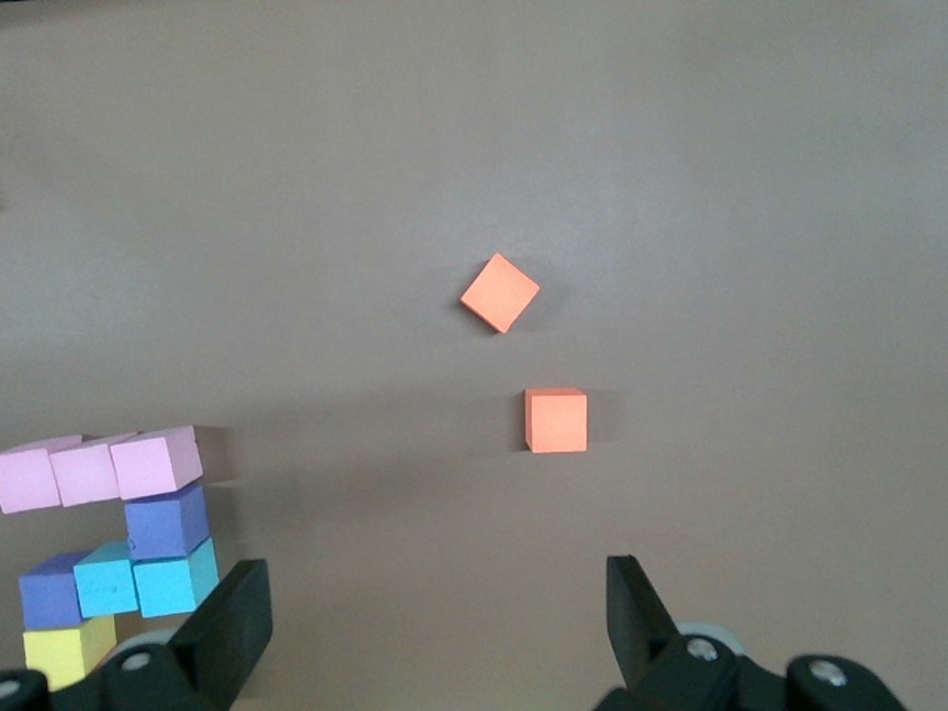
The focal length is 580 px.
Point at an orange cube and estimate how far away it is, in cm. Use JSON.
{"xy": [501, 289], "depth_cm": 60.1}
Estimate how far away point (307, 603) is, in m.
0.68
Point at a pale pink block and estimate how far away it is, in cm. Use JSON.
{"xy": [156, 462], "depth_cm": 59.7}
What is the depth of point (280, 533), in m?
0.68
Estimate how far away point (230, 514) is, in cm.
67.1
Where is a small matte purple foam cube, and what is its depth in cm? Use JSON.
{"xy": [169, 526], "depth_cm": 60.9}
